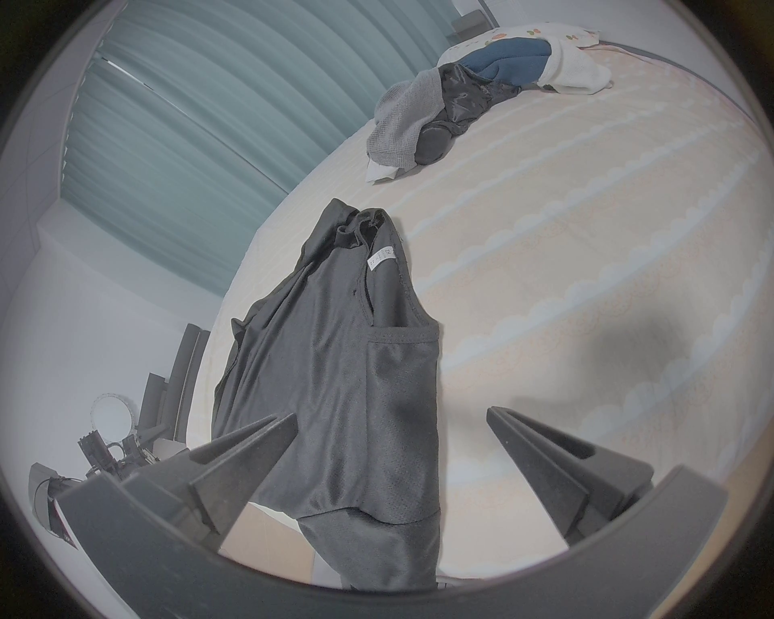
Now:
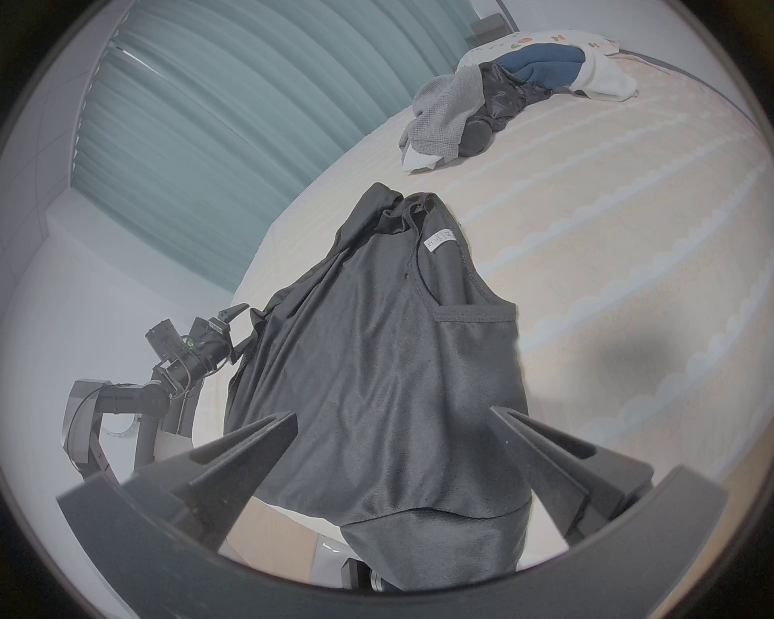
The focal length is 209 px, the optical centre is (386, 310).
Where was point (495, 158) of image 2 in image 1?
[450, 166]
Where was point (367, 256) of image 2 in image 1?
[326, 271]
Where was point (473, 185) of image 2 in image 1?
[424, 196]
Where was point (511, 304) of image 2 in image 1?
[437, 323]
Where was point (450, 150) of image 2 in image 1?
[405, 160]
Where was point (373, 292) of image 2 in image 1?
[327, 307]
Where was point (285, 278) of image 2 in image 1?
[263, 287]
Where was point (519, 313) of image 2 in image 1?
[444, 332]
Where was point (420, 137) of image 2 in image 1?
[376, 149]
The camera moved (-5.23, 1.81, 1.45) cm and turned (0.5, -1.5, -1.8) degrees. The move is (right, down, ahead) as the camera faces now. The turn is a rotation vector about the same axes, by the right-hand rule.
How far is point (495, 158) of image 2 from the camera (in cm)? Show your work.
Same point in image 1: (450, 166)
Lens distortion: too large to triangulate
Depth by eye ≈ 23.3 cm
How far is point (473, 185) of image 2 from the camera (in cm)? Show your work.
Same point in image 1: (424, 196)
Lens distortion: too large to triangulate
Depth by eye ≈ 23.5 cm
